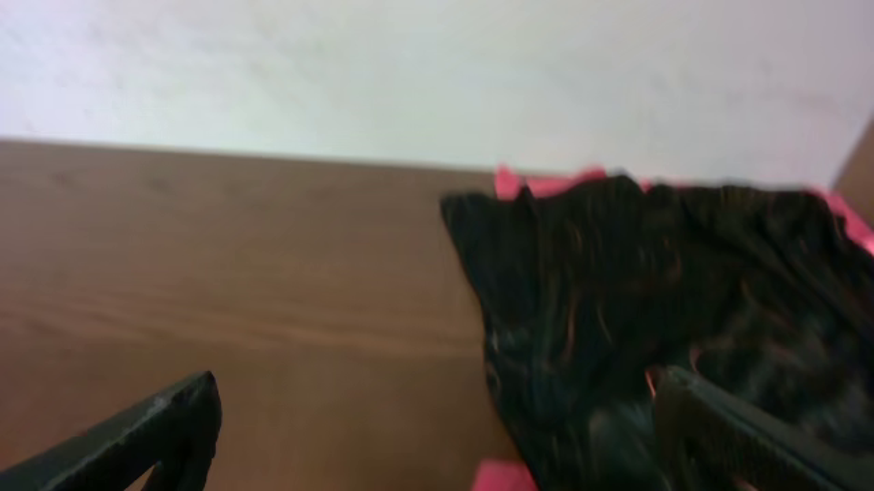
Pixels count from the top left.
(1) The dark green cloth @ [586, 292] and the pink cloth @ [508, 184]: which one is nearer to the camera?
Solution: the dark green cloth
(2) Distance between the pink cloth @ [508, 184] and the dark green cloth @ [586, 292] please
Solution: roughly 19.7 centimeters
